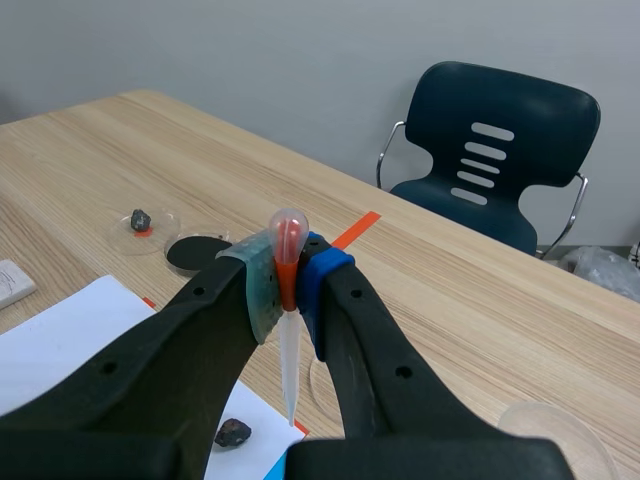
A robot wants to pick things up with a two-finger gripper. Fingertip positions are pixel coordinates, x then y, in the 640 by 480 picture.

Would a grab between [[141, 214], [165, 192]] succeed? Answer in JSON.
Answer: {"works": false, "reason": "misses"}

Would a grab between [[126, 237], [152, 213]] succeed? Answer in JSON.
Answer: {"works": true}

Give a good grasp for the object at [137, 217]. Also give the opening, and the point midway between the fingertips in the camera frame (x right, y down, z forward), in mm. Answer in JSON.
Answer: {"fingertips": [[124, 229], [158, 221]], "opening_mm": 44, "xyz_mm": [-246, -17, 521]}

